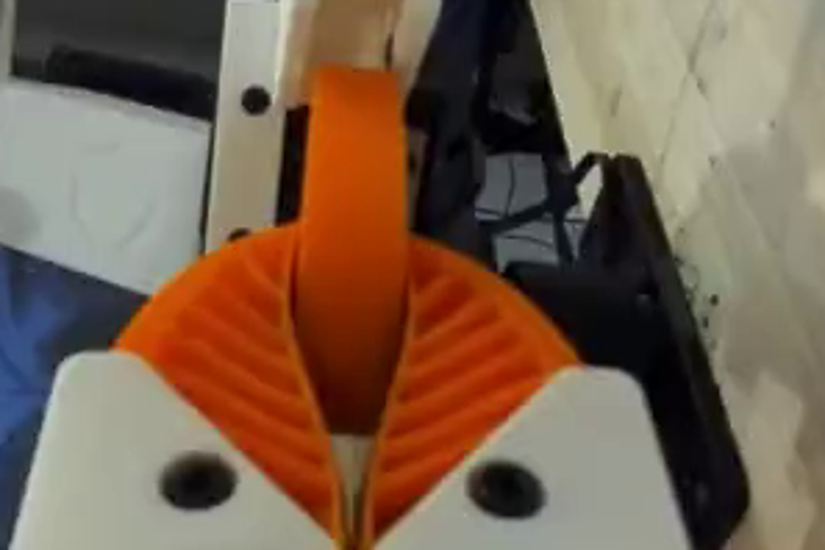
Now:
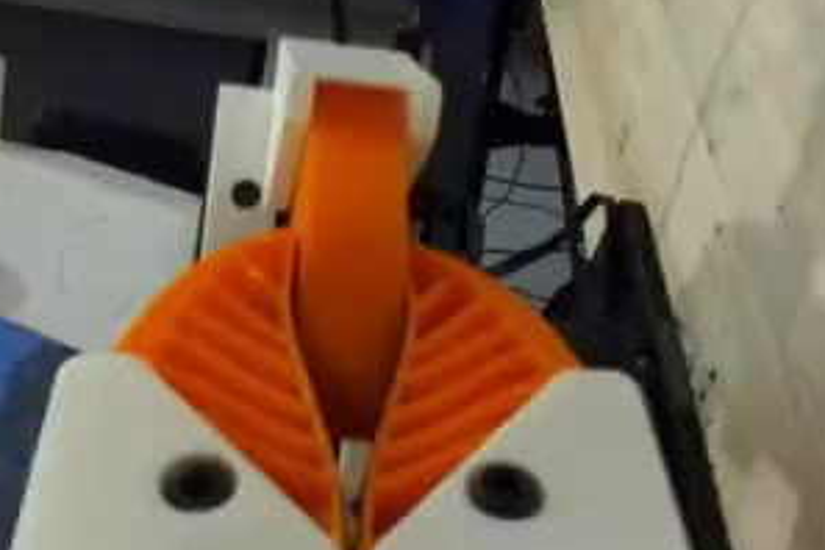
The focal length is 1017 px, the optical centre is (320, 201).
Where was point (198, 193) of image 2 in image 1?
[208, 119]
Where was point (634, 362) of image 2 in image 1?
[636, 299]
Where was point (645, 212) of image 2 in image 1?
[640, 164]
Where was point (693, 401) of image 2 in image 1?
[696, 329]
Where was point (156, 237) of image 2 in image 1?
[168, 161]
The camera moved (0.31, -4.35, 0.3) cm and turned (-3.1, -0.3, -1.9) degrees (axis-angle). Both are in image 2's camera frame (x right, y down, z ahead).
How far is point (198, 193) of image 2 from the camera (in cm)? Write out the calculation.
In image 1: (208, 119)
Lens distortion: small
With the camera's turn undone = (208, 119) rotated by (3.1, 0.3, 1.9) degrees = (216, 60)
Disparity in y = 60 - 193 = -133 px
Pixels from centre = 60 - 201 = -141 px
Depth = (focal length * move down - pixels from centre * move ahead) / disparity = (1017 * (-4.35) - (-141) * 0.3) / (-133) = (-4423.95 - (-42.3)) / (-133) = -4381.65 / (-133) = 32.9 cm
